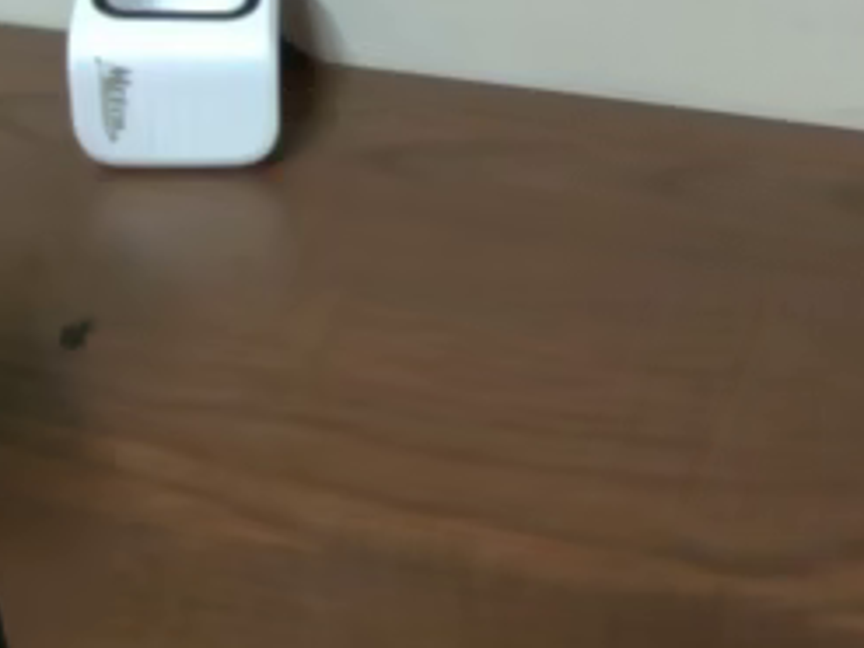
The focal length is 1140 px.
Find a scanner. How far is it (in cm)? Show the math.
Location: (176, 36)
Opposite edges: (68, 35), (285, 35)
Size in pixels = 285 - 68 = 217 px
True size ~ 8.8 cm
Distance from the camera = focal length * true size / size in pixels = 1140 * 8.8 / 217 = 46.2 cm
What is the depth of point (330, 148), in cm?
53.6
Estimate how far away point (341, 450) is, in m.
0.361
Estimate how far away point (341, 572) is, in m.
0.317
